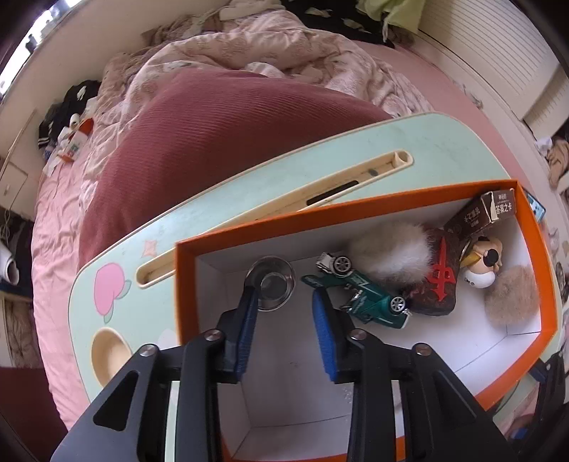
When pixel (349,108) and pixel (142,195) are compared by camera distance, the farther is pixel (349,108).
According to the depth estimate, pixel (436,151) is 18.3 centimeters from the camera.
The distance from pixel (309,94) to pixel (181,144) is 14.1 centimeters.
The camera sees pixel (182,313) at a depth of 8.8 centimeters.
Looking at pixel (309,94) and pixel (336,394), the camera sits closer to pixel (336,394).
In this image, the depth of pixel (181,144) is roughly 17.6 centimeters.
